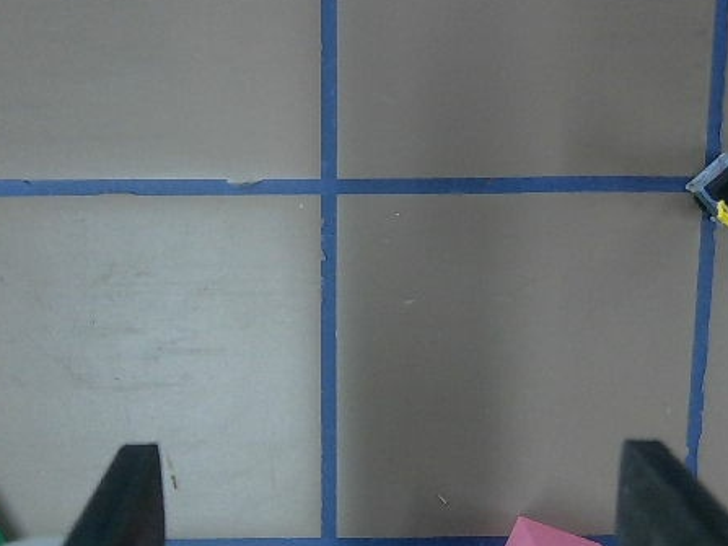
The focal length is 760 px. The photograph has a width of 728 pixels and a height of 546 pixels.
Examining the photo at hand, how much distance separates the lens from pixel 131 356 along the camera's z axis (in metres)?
0.486

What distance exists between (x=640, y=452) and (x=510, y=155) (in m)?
0.359

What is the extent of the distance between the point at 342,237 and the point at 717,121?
0.243m

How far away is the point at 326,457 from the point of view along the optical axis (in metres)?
0.500

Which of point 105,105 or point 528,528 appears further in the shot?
point 528,528

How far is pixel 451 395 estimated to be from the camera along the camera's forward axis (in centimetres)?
49.8

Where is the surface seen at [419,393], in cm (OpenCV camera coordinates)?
(3.6, 7.8, 49.6)

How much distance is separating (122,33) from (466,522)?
382 millimetres

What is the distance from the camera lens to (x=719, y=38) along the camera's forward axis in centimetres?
47.4

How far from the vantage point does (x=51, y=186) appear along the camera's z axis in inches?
18.45

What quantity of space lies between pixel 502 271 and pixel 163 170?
0.730 feet

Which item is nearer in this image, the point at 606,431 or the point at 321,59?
the point at 321,59

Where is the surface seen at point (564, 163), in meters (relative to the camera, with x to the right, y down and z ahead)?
(0.125, -0.068, 0.480)

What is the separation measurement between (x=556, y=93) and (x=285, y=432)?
0.901 feet

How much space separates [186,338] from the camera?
486 millimetres

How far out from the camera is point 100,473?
19.50 inches

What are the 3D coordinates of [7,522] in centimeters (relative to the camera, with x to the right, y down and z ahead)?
(-23.7, 16.6, 49.7)

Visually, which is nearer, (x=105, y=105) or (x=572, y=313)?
(x=105, y=105)

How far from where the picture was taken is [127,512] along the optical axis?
0.121 meters

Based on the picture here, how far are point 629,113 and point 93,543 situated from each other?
17.44 inches

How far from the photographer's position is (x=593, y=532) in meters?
0.515
